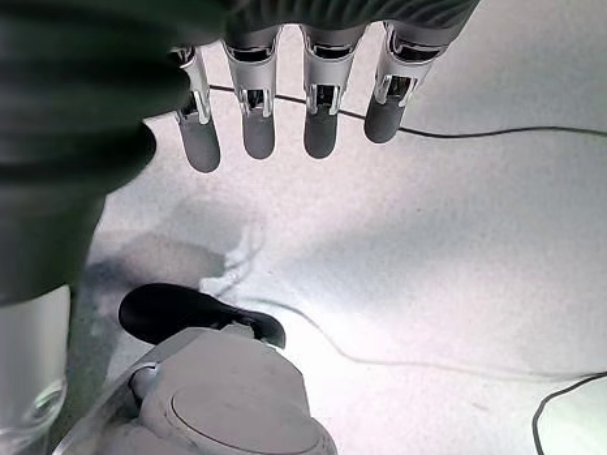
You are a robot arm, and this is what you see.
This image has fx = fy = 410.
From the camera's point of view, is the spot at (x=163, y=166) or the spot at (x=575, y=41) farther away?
The spot at (x=575, y=41)
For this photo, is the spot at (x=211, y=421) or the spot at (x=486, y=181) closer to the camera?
The spot at (x=211, y=421)
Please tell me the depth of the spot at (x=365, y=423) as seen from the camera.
55 centimeters
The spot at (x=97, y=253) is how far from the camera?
53 centimeters
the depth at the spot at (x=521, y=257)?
60 centimeters
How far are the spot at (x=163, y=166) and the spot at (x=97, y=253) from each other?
15 centimeters
